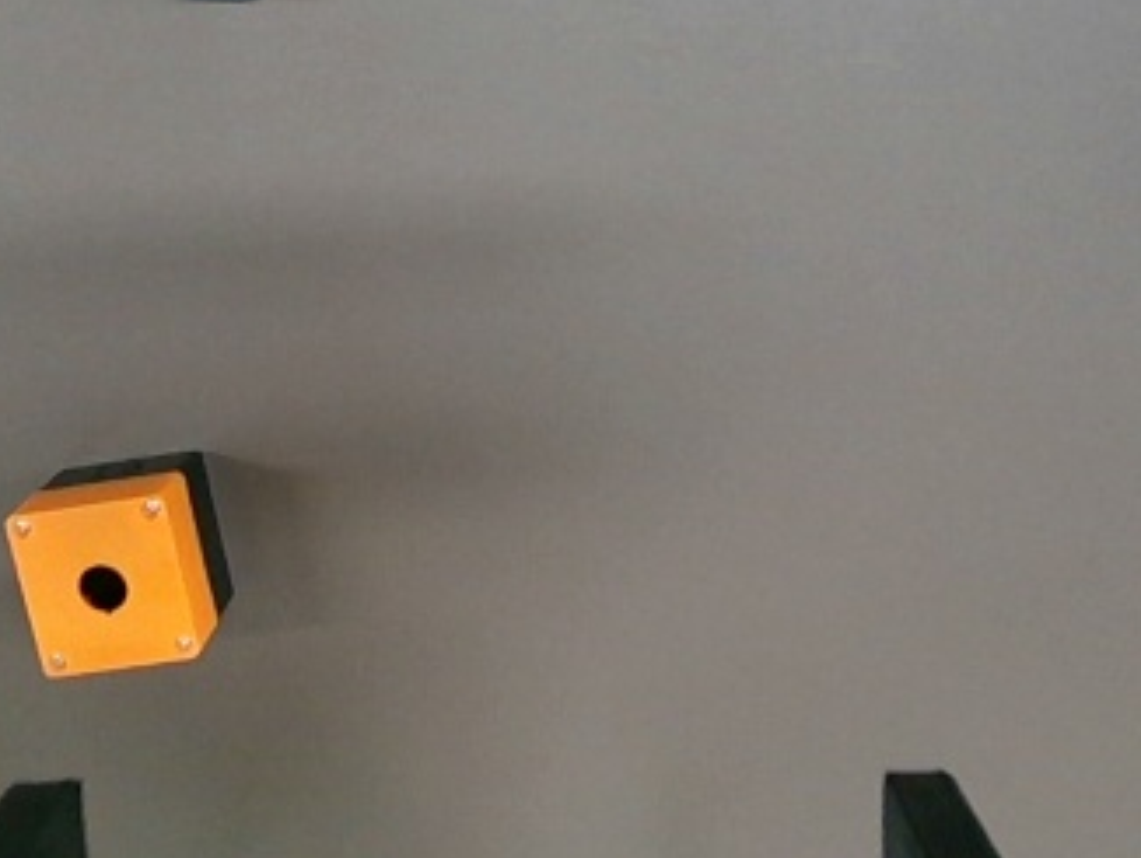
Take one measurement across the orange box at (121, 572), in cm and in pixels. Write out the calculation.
Physical size: about 9.1 cm
Opposite edges: (98, 467), (141, 662)
Apparent size = sqrt((141 - 98)^2 + (662 - 467)^2) = 200 px
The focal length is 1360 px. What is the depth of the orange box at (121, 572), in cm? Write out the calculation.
Distance from the camera = focal length * physical size / apparent size = 1360 * 9.1 / 200 = 61.9 cm
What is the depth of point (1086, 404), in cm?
63.6
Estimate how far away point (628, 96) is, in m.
0.607
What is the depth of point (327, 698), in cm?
67.4
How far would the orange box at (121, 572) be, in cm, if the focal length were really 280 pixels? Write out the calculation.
Distance from the camera = focal length * physical size / apparent size = 280 * 9.1 / 200 = 12.7 cm
